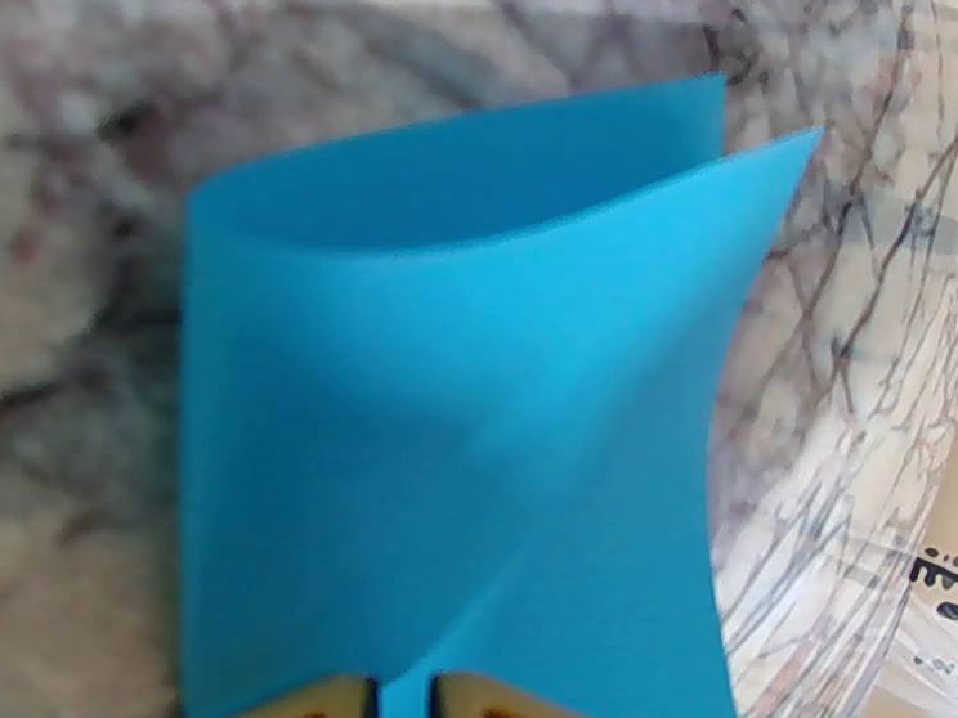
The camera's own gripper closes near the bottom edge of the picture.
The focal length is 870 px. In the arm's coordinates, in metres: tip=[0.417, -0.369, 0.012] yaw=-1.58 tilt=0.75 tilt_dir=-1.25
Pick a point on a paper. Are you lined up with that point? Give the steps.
Paper: pixel (451, 463)
Spot straight below the gripper: (358, 675)
Gap right in the image: about 0.008 m
Gap up in the image: about 0.028 m
Image right, in the arm's axes = (cos(yaw), sin(yaw)) = (cos(-1.58), sin(-1.58)) = (-0.009, -1.000)
Image up, in the arm's axes = (-sin(yaw), cos(yaw)) = (1.000, -0.009)
Move = gap right * image right + gap up * image up = 0.008 * (-0.009, -1.000) + 0.028 * (1.000, -0.009) = (0.028, -0.008) m
New position = tip + move = (0.417, -0.369) + (0.028, -0.008) = (0.445, -0.377) m
Distance to move = sqrt(0.028^2 + (-0.008)^2) = 0.029 m
Lined up (within 0.02 m)? 0.029 >= 0.02, so no
